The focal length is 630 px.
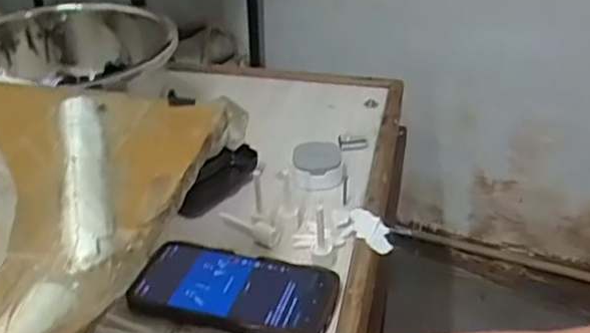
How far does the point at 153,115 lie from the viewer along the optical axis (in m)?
0.459

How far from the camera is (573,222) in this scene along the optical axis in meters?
1.428

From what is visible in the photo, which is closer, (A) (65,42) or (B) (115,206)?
(B) (115,206)

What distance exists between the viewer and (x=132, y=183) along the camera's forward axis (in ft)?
1.320

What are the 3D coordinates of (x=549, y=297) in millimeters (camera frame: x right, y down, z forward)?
(640, 329, 1545)

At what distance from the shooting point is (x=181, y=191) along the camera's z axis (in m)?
0.402

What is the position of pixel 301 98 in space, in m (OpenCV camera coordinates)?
(0.008, -0.091, 0.845)

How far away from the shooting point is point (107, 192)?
38.7 centimetres

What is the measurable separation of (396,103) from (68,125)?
0.474 m

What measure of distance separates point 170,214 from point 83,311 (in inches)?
3.85

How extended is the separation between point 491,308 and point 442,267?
0.532ft

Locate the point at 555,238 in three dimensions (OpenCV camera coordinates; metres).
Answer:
(0.620, 0.171, 1.461)

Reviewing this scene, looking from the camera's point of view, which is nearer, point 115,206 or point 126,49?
point 115,206

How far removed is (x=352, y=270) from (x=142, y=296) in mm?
178

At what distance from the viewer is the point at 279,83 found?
876 millimetres

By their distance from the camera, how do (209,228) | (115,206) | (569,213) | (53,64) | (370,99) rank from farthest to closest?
(569,213)
(370,99)
(53,64)
(209,228)
(115,206)

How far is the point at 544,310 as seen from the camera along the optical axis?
1.562 m

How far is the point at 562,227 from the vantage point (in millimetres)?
1443

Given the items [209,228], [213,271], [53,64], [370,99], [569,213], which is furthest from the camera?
[569,213]

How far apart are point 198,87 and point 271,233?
1.166 feet

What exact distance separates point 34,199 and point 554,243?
1.337m

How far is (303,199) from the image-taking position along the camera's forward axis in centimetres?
66.4

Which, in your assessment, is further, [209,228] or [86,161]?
[209,228]
